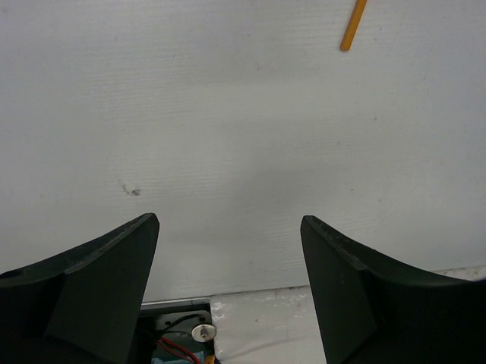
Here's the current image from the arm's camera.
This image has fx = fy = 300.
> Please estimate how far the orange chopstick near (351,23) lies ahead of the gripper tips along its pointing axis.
170mm more.
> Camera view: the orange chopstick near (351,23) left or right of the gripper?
Looks like right.
